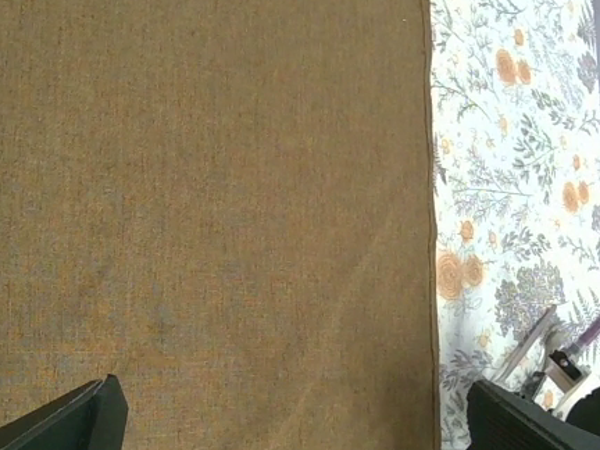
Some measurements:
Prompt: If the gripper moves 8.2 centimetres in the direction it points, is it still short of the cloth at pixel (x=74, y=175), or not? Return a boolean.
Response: True

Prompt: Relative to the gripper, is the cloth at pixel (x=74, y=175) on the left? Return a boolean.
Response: True

